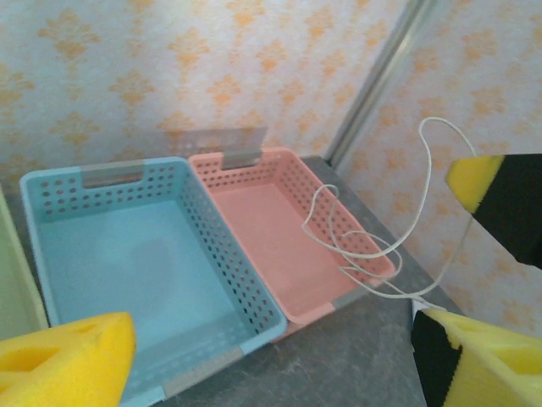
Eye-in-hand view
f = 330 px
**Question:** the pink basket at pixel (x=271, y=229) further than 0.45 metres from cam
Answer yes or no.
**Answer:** Yes.

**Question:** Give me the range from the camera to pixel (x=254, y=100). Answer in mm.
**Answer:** That's 583 millimetres.

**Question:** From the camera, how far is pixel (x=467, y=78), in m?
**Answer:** Roughly 0.581 metres from the viewpoint.

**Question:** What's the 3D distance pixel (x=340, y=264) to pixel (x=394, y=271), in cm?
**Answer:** approx 10.1 centimetres

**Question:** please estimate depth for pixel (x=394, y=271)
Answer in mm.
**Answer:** Close to 479 millimetres.

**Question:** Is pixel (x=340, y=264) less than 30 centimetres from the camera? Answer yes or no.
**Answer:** No.

